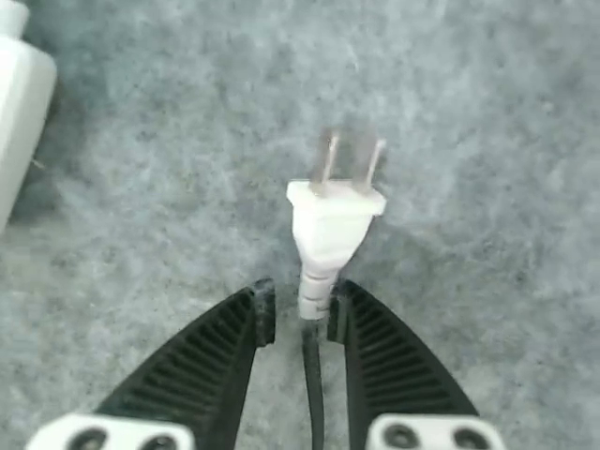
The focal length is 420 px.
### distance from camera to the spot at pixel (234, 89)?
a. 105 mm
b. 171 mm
a.

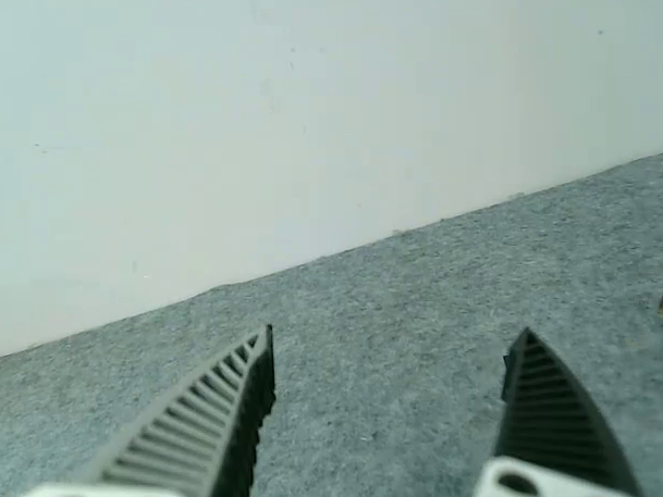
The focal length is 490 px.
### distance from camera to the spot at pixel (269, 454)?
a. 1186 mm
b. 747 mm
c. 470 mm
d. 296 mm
d.

